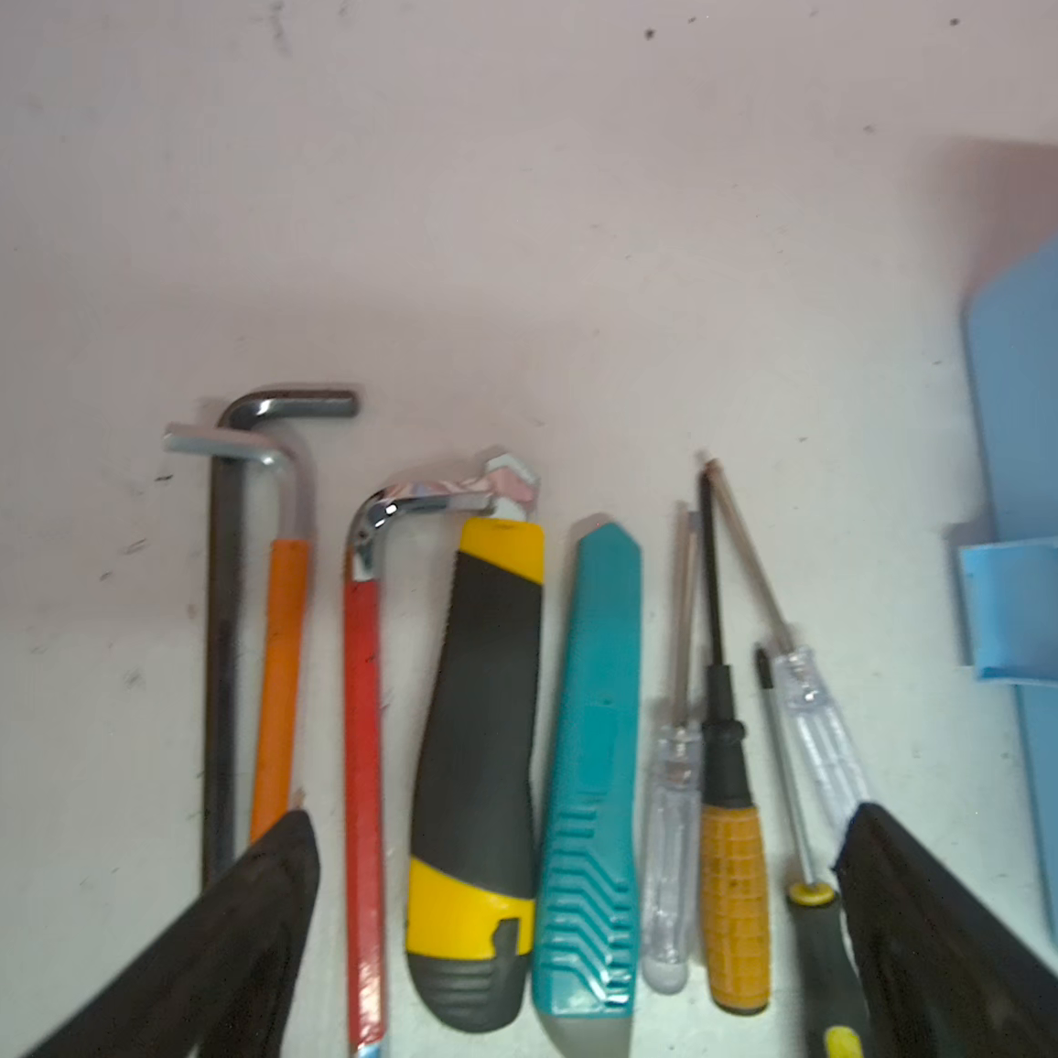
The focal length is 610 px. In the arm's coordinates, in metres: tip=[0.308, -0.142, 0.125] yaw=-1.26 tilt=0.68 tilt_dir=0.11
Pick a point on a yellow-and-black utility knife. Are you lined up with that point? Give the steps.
Yellow-and-black utility knife: at (476, 721)
Where the gripper would land if it went straight down: (519, 740)
Error right in the picture ≈ -0.014 m
Error up in the picture ≈ 0.006 m
Picture right, in the arm's axes = (cos(yaw), sin(yaw)) = (cos(-1.26), sin(-1.26)) = (0.306, -0.952)
Picture up, in the arm's axes = (-sin(yaw), cos(yaw)) = (0.952, 0.306)
Move = error right * picture right + error up * picture up = -0.014 * (0.306, -0.952) + 0.006 * (0.952, 0.306) = (0.001, 0.015) m
Goal = tip + move = (0.308, -0.142) + (0.001, 0.015) = (0.309, -0.127) m
Length of the move = sqrt(0.001^2 + 0.015^2) = 0.015 m
Lined up (within 0.02 m)? 0.015 < 0.02, so yes
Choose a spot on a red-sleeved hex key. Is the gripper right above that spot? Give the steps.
Red-sleeved hex key: at (361, 721)
Where the gripper would land if it went straight down: (519, 740)
Error right in the picture ≈ -0.050 m
Error up in the picture ≈ 0.005 m
Picture right, in the arm's axes = (cos(yaw), sin(yaw)) = (cos(-1.26), sin(-1.26)) = (0.306, -0.952)
Picture up, in the arm's axes = (-sin(yaw), cos(yaw)) = (0.952, 0.306)
Move = error right * picture right + error up * picture up = -0.050 * (0.306, -0.952) + 0.005 * (0.952, 0.306) = (-0.011, 0.049) m
Goal = tip + move = (0.308, -0.142) + (-0.011, 0.049) = (0.297, -0.093) m
Length of the move = sqrt((-0.011)^2 + 0.049^2) = 0.050 m
Lined up (within 0.02 m)? 0.050 >= 0.02, so no
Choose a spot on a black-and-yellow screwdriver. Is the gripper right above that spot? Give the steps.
Black-and-yellow screwdriver: at (824, 959)
Where the gripper would land if it went straight down: (519, 740)
Error right in the picture ≈ 0.099 m
Error up in the picture ≈ -0.065 m
Picture right, in the arm's axes = (cos(yaw), sin(yaw)) = (cos(-1.26), sin(-1.26)) = (0.306, -0.952)
Picture up, in the arm's axes = (-sin(yaw), cos(yaw)) = (0.952, 0.306)
Move = error right * picture right + error up * picture up = 0.099 * (0.306, -0.952) + (-0.065) * (0.952, 0.306) = (-0.032, -0.114) m
Goal = tip + move = (0.308, -0.142) + (-0.032, -0.114) = (0.276, -0.256) m
Length of the move = sqrt((-0.032)^2 + (-0.114)^2) = 0.118 m
Lined up (within 0.02 m)? 0.118 >= 0.02, so no
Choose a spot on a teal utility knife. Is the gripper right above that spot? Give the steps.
Teal utility knife: at (595, 721)
Where the gripper would land if it went straight down: (519, 740)
Error right in the picture ≈ 0.025 m
Error up in the picture ≈ 0.005 m
Picture right, in the arm's axes = (cos(yaw), sin(yaw)) = (cos(-1.26), sin(-1.26)) = (0.306, -0.952)
Picture up, in the arm's axes = (-sin(yaw), cos(yaw)) = (0.952, 0.306)
Move = error right * picture right + error up * picture up = 0.025 * (0.306, -0.952) + 0.005 * (0.952, 0.306) = (0.012, -0.022) m
Goal = tip + move = (0.308, -0.142) + (0.012, -0.022) = (0.320, -0.164) m
Length of the move = sqrt(0.012^2 + (-0.022)^2) = 0.025 m
Lined up (within 0.02 m)? 0.025 >= 0.02, so no
